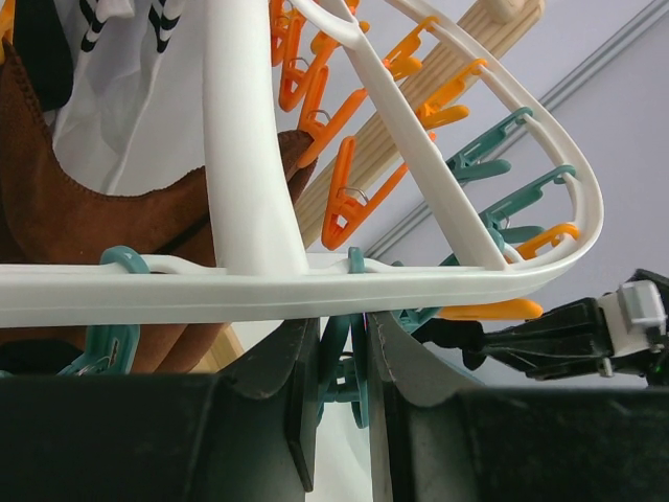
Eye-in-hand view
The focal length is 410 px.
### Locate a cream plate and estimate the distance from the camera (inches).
I don't see the cream plate anywhere in the frame.

